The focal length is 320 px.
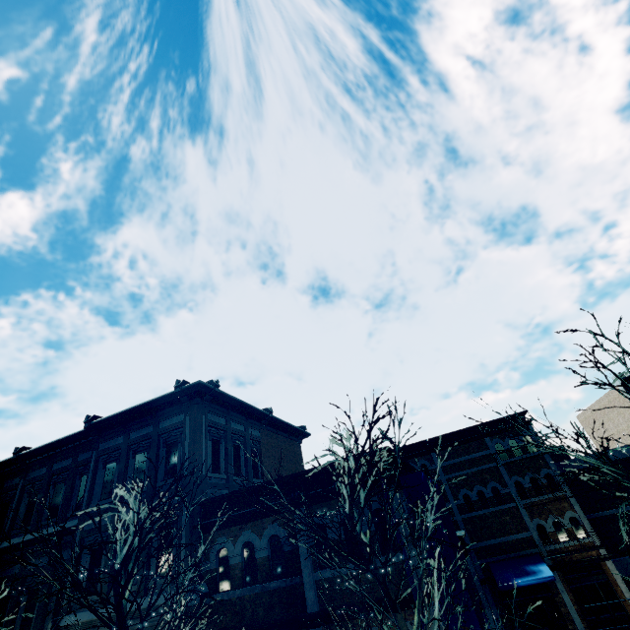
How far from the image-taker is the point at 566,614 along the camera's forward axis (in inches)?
703

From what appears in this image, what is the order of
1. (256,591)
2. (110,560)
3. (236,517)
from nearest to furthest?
(110,560), (256,591), (236,517)

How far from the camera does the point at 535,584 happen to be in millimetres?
17500

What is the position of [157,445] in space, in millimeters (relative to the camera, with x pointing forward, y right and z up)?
(13016, -6528, -5389)

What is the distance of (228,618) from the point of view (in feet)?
31.1

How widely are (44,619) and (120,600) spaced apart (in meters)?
10.2

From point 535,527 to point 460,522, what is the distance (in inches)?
173

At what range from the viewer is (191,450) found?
12.3 meters

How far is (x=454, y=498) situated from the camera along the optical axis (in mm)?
22297

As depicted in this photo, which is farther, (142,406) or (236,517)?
(142,406)

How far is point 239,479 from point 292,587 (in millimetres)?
5691

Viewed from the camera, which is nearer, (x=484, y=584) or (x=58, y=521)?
(x=58, y=521)

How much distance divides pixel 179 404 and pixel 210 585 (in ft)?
21.1

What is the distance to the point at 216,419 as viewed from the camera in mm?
14164

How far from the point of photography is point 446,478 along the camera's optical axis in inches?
906

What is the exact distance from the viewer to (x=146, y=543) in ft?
19.4

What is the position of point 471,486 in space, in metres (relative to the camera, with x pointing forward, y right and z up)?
(22.27, 11.03, -12.14)

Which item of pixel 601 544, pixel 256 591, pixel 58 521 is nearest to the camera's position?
pixel 256 591

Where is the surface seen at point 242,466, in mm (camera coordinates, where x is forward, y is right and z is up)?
(14891, -3420, -7143)

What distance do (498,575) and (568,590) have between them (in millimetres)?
3779

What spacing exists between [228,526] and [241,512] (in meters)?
0.61

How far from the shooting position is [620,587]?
17500 millimetres
